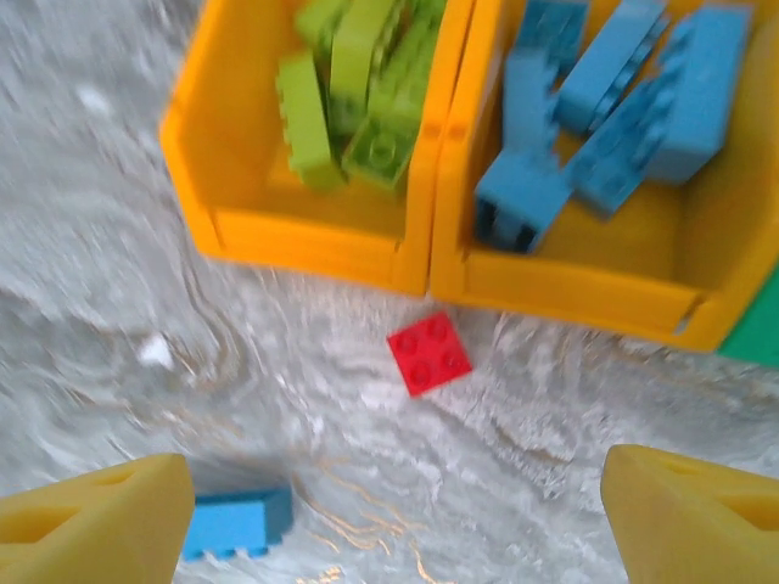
How far is the fingertip position from the loose red brick?
13.0 cm
